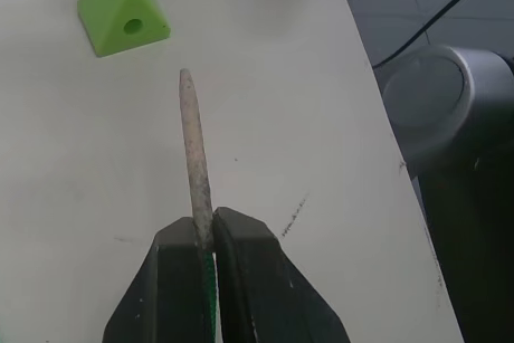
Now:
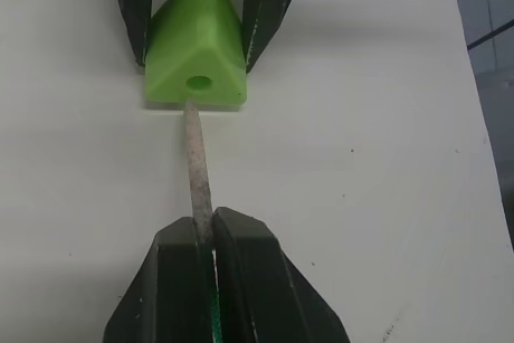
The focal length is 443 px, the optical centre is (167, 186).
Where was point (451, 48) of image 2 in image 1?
[335, 3]
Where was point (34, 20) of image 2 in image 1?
[0, 6]
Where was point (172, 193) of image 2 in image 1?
[117, 118]
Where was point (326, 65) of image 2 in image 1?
[236, 20]
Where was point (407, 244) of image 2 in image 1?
[310, 140]
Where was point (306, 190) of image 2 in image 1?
[226, 108]
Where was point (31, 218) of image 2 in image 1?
[3, 144]
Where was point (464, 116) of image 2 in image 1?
[348, 48]
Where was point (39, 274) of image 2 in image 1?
[11, 184]
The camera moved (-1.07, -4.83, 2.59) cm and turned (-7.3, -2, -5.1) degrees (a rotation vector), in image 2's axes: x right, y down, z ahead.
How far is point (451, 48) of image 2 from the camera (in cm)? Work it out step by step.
Match in image 1: (335, 3)
Lens distortion: too large to triangulate
Depth by eye ~ 14.9 cm
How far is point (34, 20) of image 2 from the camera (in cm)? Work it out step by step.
Match in image 1: (0, 6)
Lens distortion: small
Without the rotation = (0, 6) rotated by (7.3, 2, 5.1) degrees = (27, -76)
Parallax in y = -76 - 20 = -96 px
Pixels from centre = -76 - 186 = -262 px
Depth = (focal length * move down - pixels from centre * move ahead) / parallax = (443 * (-4.83) - (-262) * 2.59) / (-96) = (-2139.69 - (-678.58)) / (-96) = -1461.11 / (-96) = 15.2 cm
